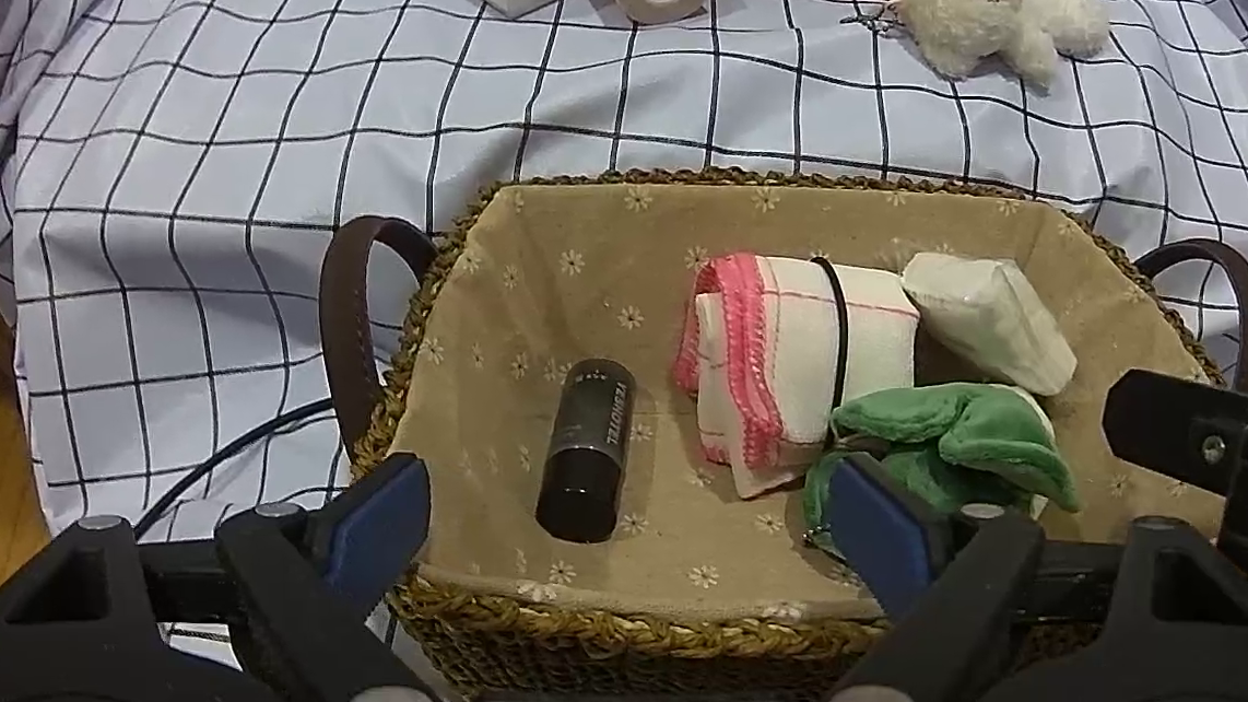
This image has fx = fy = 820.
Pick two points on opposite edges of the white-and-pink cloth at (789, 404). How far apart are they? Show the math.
Actual size: about 7.7 cm
Edges: (781, 484), (806, 260)
Size in the image = sqrt((806 - 781)^2 + (484 - 260)^2) = 225 px
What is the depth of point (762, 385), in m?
0.252
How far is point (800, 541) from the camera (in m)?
0.262
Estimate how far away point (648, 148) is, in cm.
29.7
